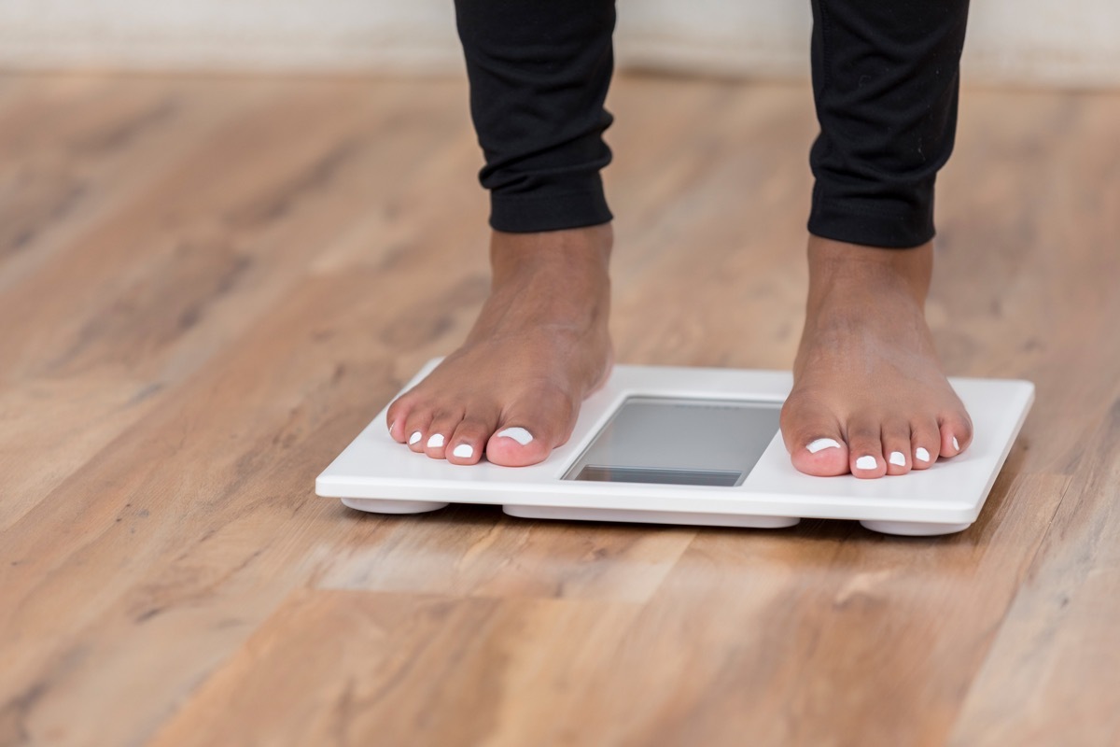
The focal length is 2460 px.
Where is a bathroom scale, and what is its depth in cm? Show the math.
Position in the image: (690, 459)
Edges: (315, 482), (1009, 448)
Apparent size = √((1009 - 315)² + (482 - 448)²) = 695 px
True size ≈ 33.9 cm
Distance = focal length · true size / apparent size = 2460 · 33.9 / 695 = 120.0 cm
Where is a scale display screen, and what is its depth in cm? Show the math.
Position in the image: (678, 442)
Edges: (572, 464), (777, 428)
Apparent size = √((777 - 572)² + (464 - 428)²) = 208 px
True size ≈ 10.4 cm
Distance = focal length · true size / apparent size = 2460 · 10.4 / 208 = 123.0 cm
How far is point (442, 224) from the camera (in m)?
1.743
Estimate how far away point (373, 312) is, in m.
1.547
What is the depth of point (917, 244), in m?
1.272
